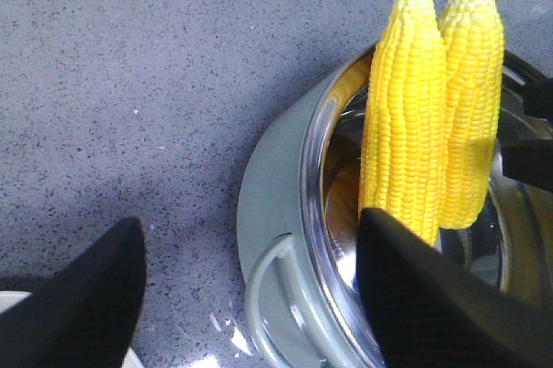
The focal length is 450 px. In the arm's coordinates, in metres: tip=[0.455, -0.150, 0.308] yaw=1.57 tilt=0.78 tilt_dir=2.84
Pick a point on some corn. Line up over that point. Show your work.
Corn: at (402, 147)
Spot straight below the gripper: (146, 277)
Error right in the picture: about 0.127 m
Error up in the picture: about 0.070 m
Picture right, in the arm's axes = (cos(yaw), sin(yaw)) = (cos(1.57), sin(1.57)) = (0.001, 1.000)
Picture up, in the arm's axes = (-sin(yaw), cos(yaw)) = (-1.000, 0.001)
Move = error right * picture right + error up * picture up = 0.127 * (0.001, 1.000) + 0.070 * (-1.000, 0.001) = (-0.070, 0.127) m
Target = tip + move = (0.455, -0.150) + (-0.070, 0.127) = (0.385, -0.023) m
Distance to move = sqrt((-0.070)^2 + 0.127^2) = 0.145 m
Lined up before moving (within 0.02 m)? 0.145 >= 0.02, so no
